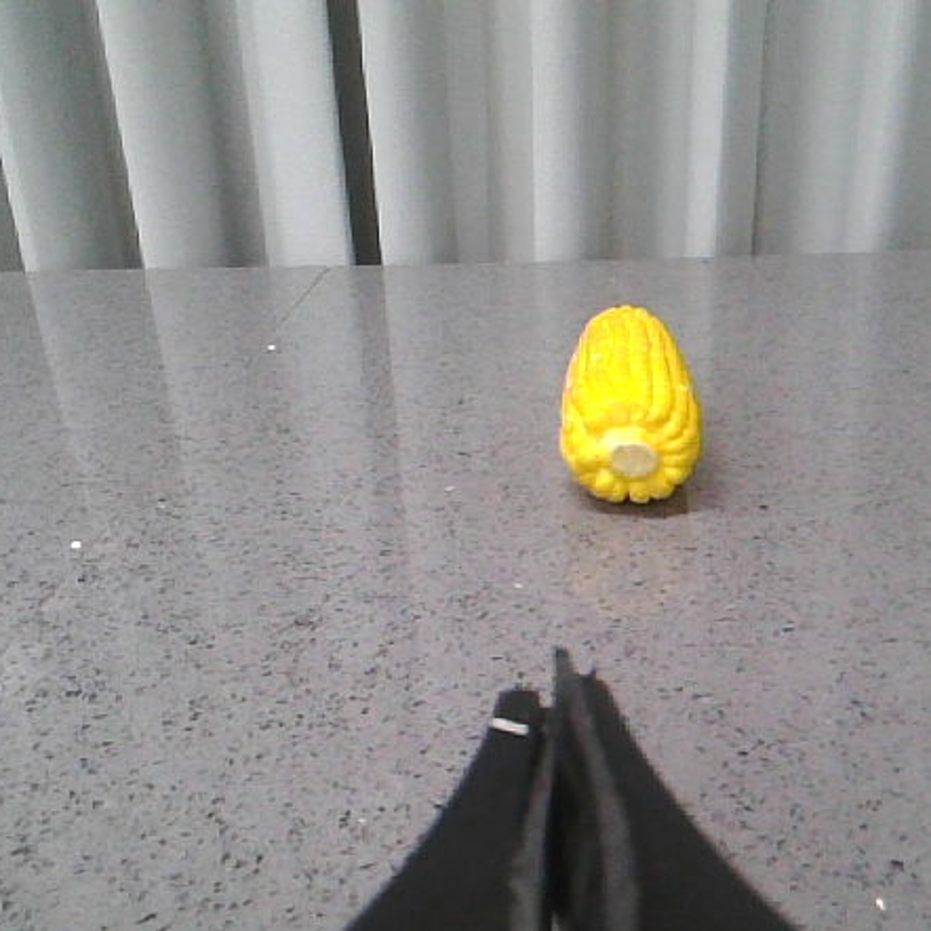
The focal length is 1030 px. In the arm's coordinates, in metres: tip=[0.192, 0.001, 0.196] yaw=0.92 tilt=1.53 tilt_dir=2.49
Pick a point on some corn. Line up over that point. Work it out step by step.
Corn: pixel (630, 407)
Going straight down, the gripper lands: below the image
Error right in the image ≈ 0.025 m
Error up in the image ≈ 0.246 m
Image right, in the arm's axes = (cos(yaw), sin(yaw)) = (cos(0.92), sin(0.92)) = (0.606, 0.796)
Image up, in the arm's axes = (-sin(yaw), cos(yaw)) = (-0.796, 0.606)
Move = error right * image right + error up * image up = 0.025 * (0.606, 0.796) + 0.246 * (-0.796, 0.606) = (-0.181, 0.169) m
Goal = tip + move = (0.192, 0.001) + (-0.181, 0.169) = (0.011, 0.170) m
Length of the move = sqrt((-0.181)^2 + 0.169^2) = 0.248 m
Lined up before moving (within 0.02 m)? 0.248 >= 0.02, so no
